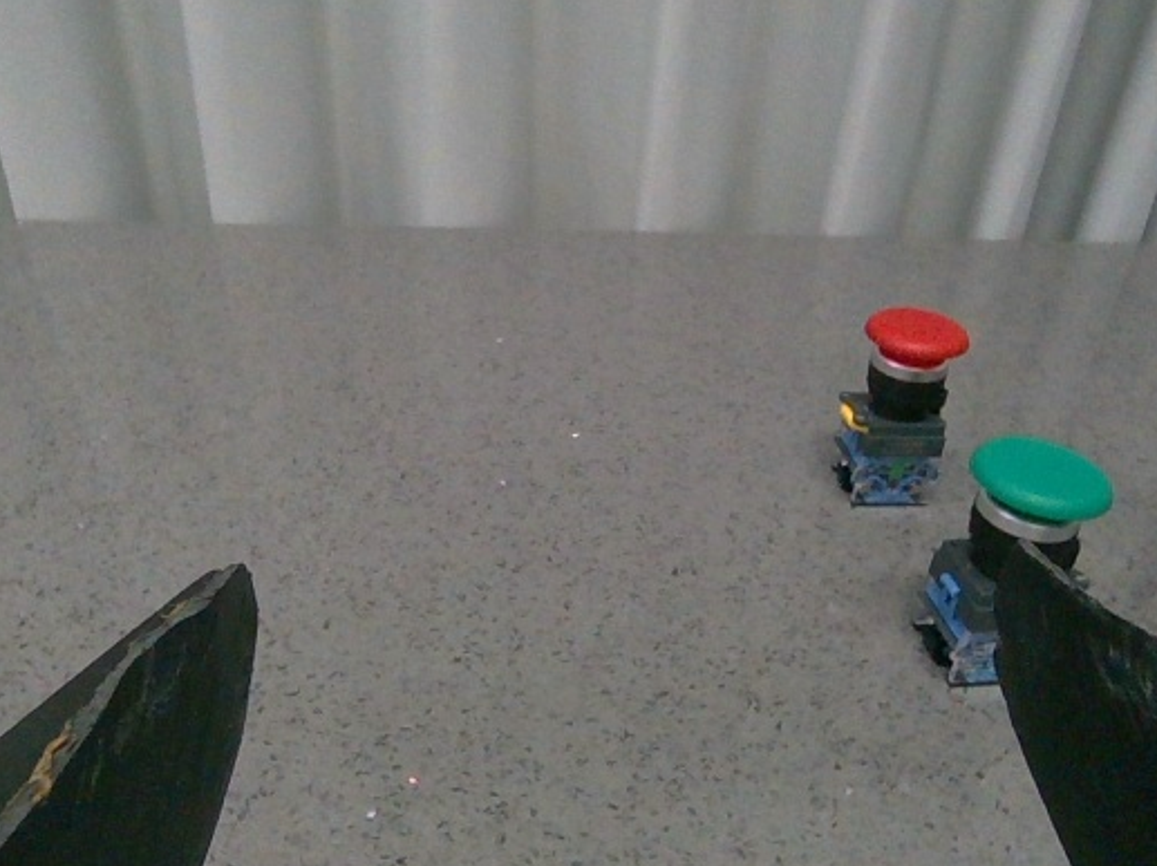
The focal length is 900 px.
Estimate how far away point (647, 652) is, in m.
0.300
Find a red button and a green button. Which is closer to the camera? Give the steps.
Red button: pixel (918, 339), depth ≈ 33.7 cm
Green button: pixel (1043, 479), depth ≈ 26.2 cm
Compare the depths: 26.2 < 33.7
Closer to the camera: green button
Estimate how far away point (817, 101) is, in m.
0.634
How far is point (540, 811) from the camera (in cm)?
24.7
